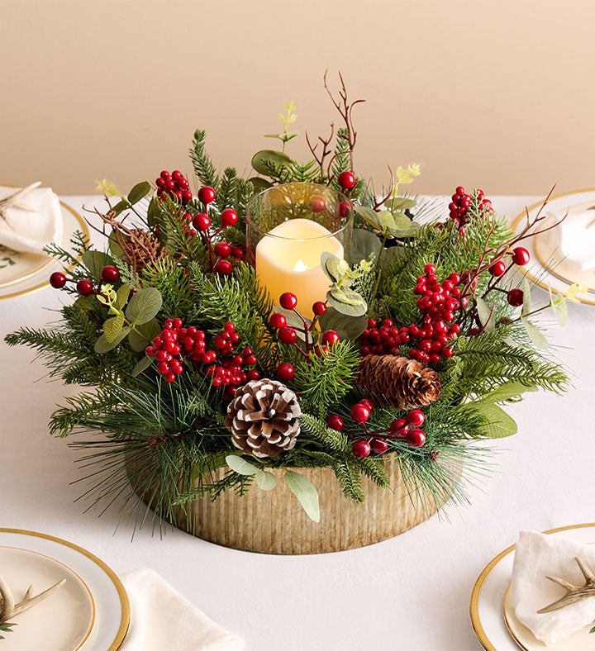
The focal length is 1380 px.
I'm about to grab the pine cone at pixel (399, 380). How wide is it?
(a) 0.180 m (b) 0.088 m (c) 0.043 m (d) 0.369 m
c
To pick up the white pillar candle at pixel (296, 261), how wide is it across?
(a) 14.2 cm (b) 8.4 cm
b
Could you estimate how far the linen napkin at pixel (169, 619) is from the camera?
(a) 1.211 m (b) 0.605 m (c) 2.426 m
a
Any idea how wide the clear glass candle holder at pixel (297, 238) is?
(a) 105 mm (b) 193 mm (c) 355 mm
a
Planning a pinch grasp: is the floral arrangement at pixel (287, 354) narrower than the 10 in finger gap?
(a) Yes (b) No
b
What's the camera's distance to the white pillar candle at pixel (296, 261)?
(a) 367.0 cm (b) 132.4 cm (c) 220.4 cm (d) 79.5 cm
b
